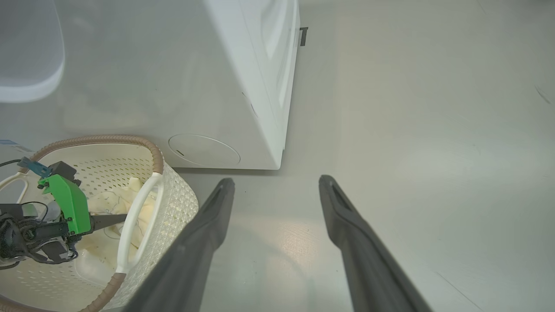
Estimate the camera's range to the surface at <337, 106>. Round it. 0.44 m from the camera.
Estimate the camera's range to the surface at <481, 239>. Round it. 0.28 m from the camera.
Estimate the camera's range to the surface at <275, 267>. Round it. 0.31 m from the camera.
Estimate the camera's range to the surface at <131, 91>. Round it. 0.22 m from the camera.
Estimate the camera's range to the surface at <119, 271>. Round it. 0.20 m from the camera.
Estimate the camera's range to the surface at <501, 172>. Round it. 0.32 m from the camera.
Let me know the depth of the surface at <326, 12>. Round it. The depth is 0.59 m.
